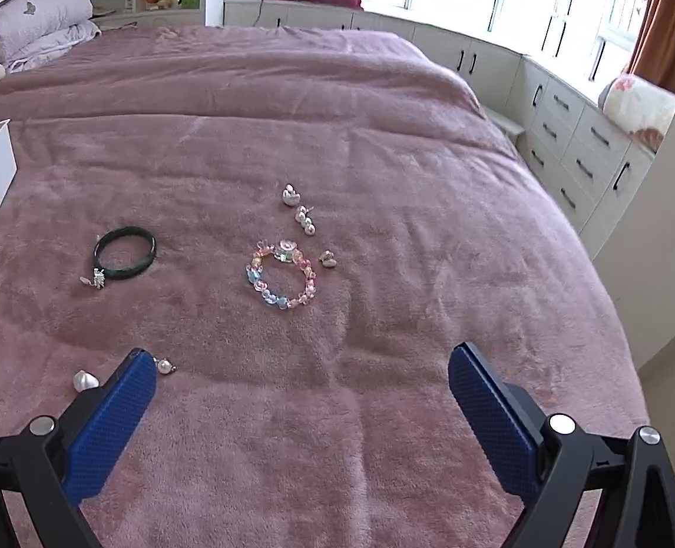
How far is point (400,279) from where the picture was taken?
36.4 centimetres

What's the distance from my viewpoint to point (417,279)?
36.5 centimetres

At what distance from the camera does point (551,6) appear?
189.1 centimetres

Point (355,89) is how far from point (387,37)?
72.3 centimetres

